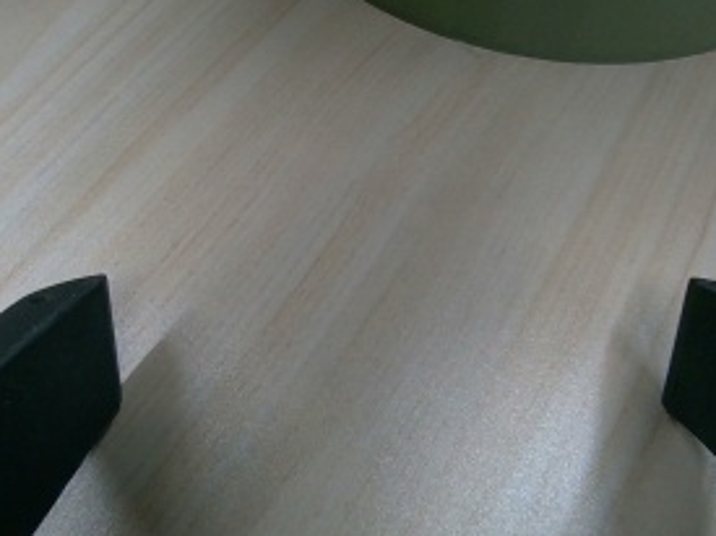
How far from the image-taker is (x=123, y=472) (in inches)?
3.62

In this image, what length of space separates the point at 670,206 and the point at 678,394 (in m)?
0.04

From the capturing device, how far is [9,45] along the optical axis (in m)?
0.13

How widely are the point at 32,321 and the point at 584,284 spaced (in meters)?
0.09

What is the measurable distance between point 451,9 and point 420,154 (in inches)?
1.49

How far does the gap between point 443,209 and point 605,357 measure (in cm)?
4.1

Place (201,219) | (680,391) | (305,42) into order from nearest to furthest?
(680,391) < (201,219) < (305,42)

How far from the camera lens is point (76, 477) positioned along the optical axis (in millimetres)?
91

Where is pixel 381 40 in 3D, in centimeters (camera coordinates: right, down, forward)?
(0.6, -5.5, 13.6)

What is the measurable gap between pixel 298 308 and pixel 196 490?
1.39 inches

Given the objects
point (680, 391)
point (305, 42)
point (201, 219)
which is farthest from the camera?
point (305, 42)

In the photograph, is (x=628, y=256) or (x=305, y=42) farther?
(x=305, y=42)

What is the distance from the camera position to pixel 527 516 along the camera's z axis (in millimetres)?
92

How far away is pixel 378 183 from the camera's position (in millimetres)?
118

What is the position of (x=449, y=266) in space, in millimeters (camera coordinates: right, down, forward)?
(18, 0, 110)

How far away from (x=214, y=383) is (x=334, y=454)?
0.02m

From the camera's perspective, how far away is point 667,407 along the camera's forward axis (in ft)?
0.33

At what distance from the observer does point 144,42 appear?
0.13m

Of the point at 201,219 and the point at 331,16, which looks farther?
the point at 331,16

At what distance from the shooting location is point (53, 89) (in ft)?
0.41

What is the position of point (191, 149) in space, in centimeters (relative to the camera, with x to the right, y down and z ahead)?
(-3.6, -2.6, 12.0)

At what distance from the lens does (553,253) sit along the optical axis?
0.11 metres

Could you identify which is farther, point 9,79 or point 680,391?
point 9,79
